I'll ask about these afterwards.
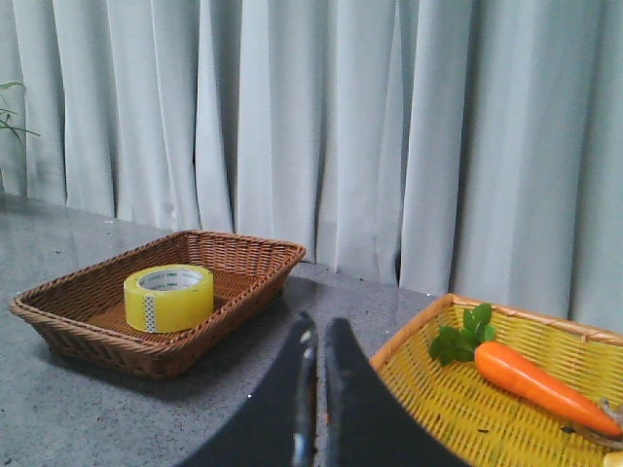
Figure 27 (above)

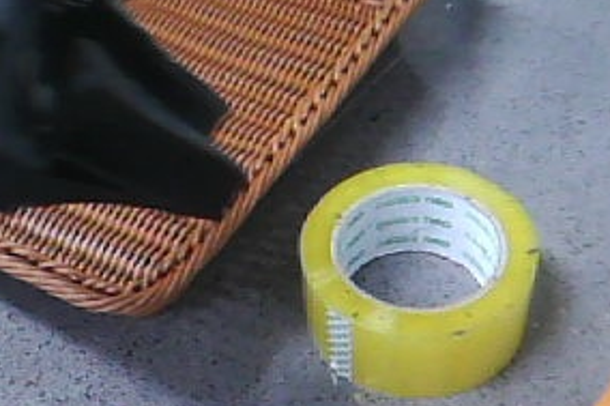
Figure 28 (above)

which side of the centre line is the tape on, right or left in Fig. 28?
Right.

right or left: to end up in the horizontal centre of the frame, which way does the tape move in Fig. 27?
Right.

